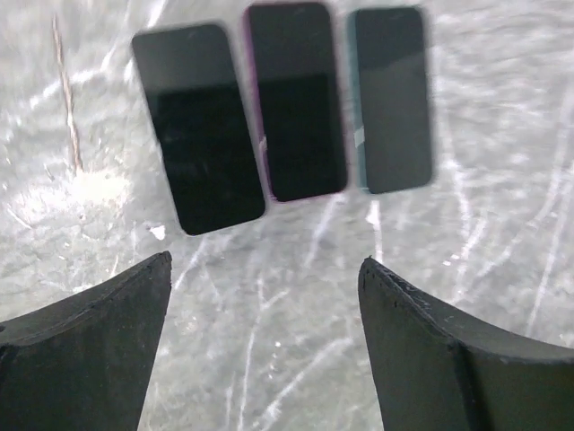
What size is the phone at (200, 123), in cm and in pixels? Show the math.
True size ~ 14.6 cm
Edge pixels: (175, 28), (229, 226)
Apparent size = sqrt((229 - 175)**2 + (226 - 28)**2) = 205 px
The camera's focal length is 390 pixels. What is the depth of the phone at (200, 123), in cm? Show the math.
Depth = focal length * true size / apparent size = 390 * 14.6 / 205 = 27.8 cm
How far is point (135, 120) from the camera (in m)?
0.27
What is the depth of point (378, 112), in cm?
31.4
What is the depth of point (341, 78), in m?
0.31
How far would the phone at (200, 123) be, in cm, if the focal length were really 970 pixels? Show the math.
Depth = focal length * true size / apparent size = 970 * 14.6 / 205 = 69.1 cm
